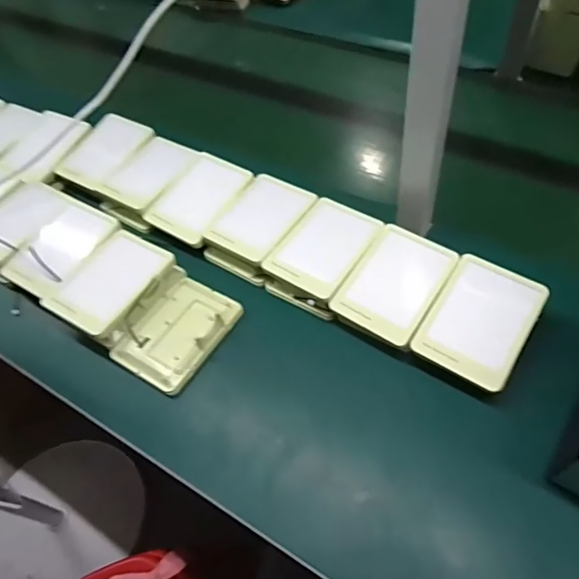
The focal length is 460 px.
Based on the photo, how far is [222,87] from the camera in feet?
3.164

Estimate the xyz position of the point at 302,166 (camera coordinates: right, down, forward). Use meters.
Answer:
(0.033, -0.267, 1.022)

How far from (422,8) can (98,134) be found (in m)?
0.537

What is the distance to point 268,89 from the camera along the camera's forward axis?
3.120 feet

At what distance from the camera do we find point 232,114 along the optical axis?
3.268 feet

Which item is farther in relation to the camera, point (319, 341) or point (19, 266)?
point (19, 266)

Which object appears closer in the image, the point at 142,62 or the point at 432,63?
the point at 432,63

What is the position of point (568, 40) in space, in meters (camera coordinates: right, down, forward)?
(0.474, -0.421, 0.769)

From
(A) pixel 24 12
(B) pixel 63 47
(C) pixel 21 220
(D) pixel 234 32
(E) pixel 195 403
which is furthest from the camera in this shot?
(A) pixel 24 12

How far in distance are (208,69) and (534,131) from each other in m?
0.634

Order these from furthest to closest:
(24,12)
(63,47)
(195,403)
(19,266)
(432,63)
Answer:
(24,12) > (63,47) > (19,266) > (195,403) > (432,63)

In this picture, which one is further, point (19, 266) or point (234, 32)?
point (234, 32)

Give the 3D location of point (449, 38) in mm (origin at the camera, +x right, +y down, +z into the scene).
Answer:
(145, -225, 415)

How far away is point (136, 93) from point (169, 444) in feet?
2.460

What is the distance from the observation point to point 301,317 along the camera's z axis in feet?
1.838

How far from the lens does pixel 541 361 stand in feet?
1.551

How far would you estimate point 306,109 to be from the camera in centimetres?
94.0

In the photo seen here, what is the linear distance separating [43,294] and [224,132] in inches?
23.08

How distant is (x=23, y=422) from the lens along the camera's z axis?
1.423 metres

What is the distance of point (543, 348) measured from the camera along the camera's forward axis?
1.560 feet

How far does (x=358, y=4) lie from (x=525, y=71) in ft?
1.375

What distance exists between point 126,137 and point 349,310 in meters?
0.453

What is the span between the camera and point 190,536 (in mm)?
746
